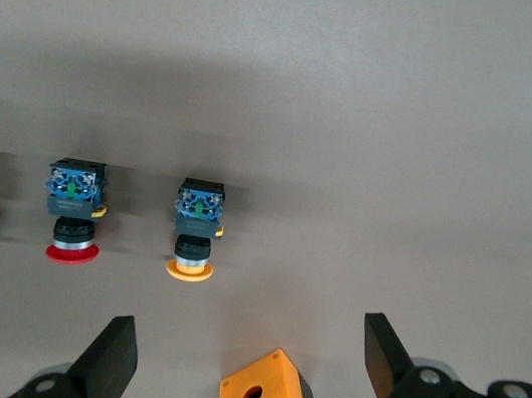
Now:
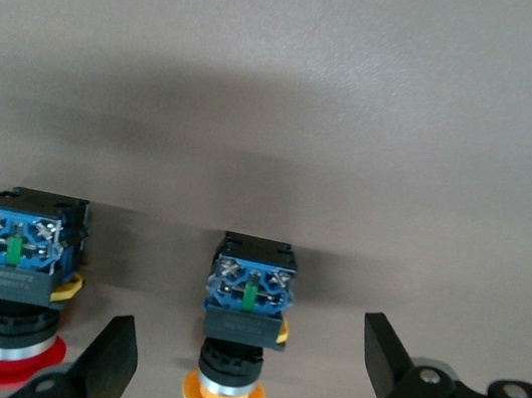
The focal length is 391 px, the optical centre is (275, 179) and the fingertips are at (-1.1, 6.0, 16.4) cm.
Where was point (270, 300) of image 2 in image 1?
[210, 212]
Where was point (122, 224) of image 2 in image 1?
[126, 176]
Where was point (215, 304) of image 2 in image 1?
[180, 215]
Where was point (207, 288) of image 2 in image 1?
[175, 206]
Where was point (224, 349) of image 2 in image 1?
[187, 240]
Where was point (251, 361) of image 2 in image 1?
[202, 245]
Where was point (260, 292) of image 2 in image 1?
[205, 208]
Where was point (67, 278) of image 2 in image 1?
[99, 206]
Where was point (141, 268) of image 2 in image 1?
[139, 202]
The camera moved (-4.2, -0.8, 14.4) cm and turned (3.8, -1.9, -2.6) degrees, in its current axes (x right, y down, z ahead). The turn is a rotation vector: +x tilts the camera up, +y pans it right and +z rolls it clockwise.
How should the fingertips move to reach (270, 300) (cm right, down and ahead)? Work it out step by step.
Same point in image 1: (210, 212)
Lens distortion: small
Corrected for the turn = (210, 212) rotated by (-3.8, 1.9, 2.6) degrees = (221, 235)
Disparity in y = 235 − 300 = -65 px
Pixels from centre = 235 − 179 = 56 px
Depth = (focal length × move down − pixels from centre × move ahead) / disparity = (391 × (-0.8) − 56 × 14.4) / (-65) = (-312.8 − 806.4) / (-65) = -1119.2 / (-65) = 17.2 cm
Right of the camera = (x − centre x) × depth / focal length = (270 − 275) × 17.2 / 391 = -0.2 cm
Down from the camera = (y − centre y) × depth / focal length = (300 − 179) × 17.2 / 391 = 5.3 cm
From the fingertips = (right, down, depth) − fingertips = (-0.2, 5.3, 17.2) − (-1.1, 6.0, 16.4) = (0.9, -0.7, 0.8) cm
Would the fingertips close on that exact spot? maybe
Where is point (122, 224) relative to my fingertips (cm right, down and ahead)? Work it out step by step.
Same point in image 1: (126, 176)
Lens distortion: small
Corrected for the turn = (126, 176) rotated by (-3.8, 1.9, 2.6) degrees = (140, 195)
Disparity in y = 195 − 224 = -29 px
Pixels from centre = 195 − 179 = 16 px
Depth = (focal length × move down − pixels from centre × move ahead) / disparity = (391 × (-0.8) − 16 × 14.4) / (-29) = (-312.8 − 230.4) / (-29) = -543.2 / (-29) = 18.7 cm
Right of the camera = (x − centre x) × depth / focal length = (122 − 275) × 18.7 / 391 = -7.3 cm
Down from the camera = (y − centre y) × depth / focal length = (224 − 179) × 18.7 / 391 = 2.2 cm
From the fingertips = (right, down, depth) − fingertips = (-7.3, 2.2, 18.7) − (-1.1, 6.0, 16.4) = (-6.2, -3.8, 2.3) cm
Would the fingertips close on that exact spot? no
